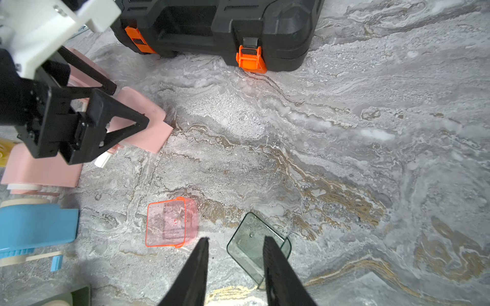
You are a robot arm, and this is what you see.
### Estimate the distance from the fingertips to the pink translucent tray at (172, 220). Round it.
0.19 m.

